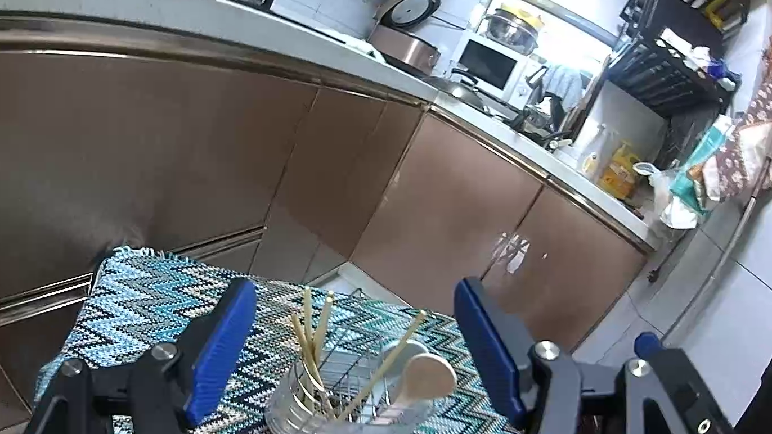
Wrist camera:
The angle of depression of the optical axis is 24°.
